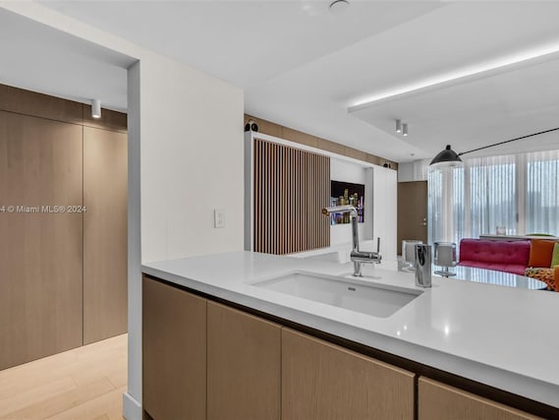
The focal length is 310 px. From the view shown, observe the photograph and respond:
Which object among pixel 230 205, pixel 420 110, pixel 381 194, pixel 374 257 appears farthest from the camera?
pixel 381 194

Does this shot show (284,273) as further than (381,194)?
No

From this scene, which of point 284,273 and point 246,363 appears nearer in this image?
point 246,363

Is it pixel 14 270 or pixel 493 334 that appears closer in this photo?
pixel 493 334

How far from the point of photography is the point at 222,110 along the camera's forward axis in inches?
87.9

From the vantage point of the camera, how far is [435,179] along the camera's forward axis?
7077 millimetres

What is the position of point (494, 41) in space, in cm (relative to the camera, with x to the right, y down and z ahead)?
(143, -112, 207)

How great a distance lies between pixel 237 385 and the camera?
3.68ft

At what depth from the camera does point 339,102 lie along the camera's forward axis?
128 inches

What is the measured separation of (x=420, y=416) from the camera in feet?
2.24

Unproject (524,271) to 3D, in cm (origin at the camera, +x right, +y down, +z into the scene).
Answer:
(326, 83, 416)

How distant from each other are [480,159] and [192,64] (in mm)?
6502

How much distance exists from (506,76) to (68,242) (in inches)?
155

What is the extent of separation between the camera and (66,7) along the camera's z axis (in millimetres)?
1435

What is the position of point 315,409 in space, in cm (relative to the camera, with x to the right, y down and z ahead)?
(10, 56, 87)

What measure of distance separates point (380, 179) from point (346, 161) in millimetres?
1357

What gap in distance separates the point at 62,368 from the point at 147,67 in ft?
7.86

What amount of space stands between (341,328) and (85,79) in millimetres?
2500

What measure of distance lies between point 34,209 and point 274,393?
8.61 ft

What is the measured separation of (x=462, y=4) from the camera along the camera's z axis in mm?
1657

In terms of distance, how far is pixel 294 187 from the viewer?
157 inches

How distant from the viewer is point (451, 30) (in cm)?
191

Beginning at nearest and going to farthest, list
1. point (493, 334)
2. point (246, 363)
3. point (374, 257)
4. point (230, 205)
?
point (493, 334)
point (246, 363)
point (374, 257)
point (230, 205)
